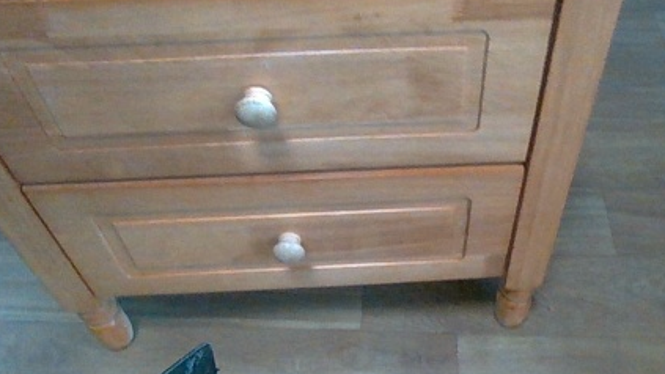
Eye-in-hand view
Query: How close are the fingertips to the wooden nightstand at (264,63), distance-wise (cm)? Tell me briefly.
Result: From the end effector fingertips to the wooden nightstand at (264,63) it is 32.4 cm.
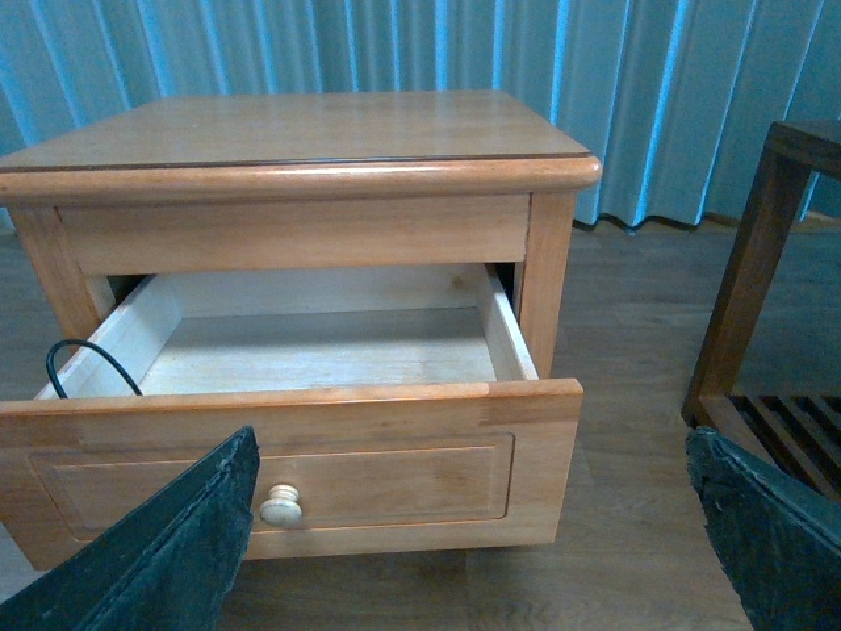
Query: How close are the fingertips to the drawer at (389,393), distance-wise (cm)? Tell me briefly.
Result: From the end effector fingertips to the drawer at (389,393) it is 20.4 cm.
